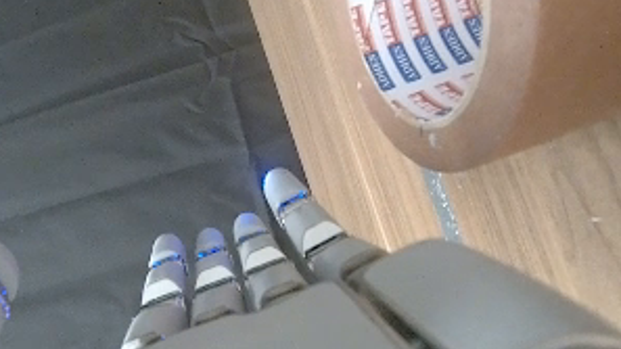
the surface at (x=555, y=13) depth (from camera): 11.7 cm
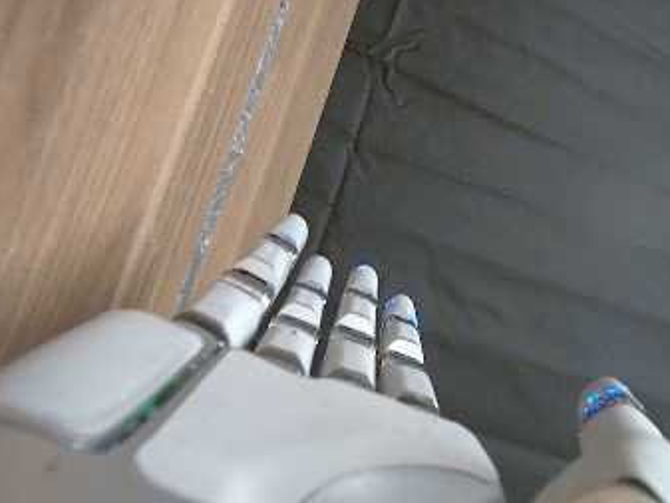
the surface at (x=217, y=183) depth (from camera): 30.3 cm
